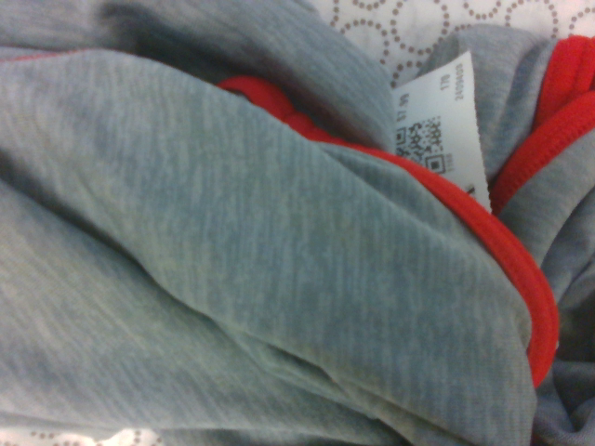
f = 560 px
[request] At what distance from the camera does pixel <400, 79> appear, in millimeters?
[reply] 168 millimeters.
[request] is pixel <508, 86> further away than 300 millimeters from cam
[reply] No.
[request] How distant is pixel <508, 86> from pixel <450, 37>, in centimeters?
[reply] 2.1 centimeters.
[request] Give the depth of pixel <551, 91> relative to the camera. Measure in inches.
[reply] 6.2 inches.
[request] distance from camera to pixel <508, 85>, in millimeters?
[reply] 156 millimeters.
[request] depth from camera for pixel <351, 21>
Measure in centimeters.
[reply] 16.2 centimeters.
